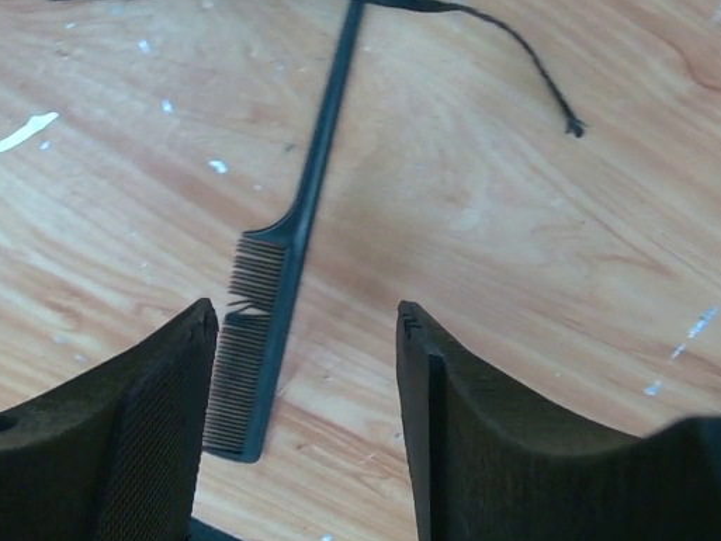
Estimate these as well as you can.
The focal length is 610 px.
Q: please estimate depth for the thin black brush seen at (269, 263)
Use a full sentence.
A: The thin black brush seen at (269, 263) lies at roughly 223mm from the camera.
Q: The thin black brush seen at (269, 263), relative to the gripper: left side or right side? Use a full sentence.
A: Relative to the end effector, the thin black brush seen at (269, 263) falls on the left.
